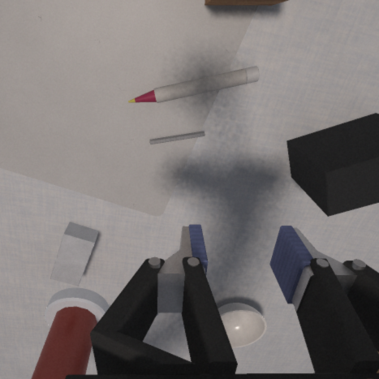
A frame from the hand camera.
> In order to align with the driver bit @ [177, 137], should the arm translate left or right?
My answer: left.
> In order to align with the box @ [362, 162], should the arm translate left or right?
My answer: right.
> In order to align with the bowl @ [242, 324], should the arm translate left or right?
My answer: right.
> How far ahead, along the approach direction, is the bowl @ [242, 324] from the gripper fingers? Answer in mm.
About 168 millimeters, forward only.
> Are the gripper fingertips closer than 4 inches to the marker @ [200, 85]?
No
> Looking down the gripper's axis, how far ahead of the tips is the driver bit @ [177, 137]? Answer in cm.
Roughly 17.0 centimeters.
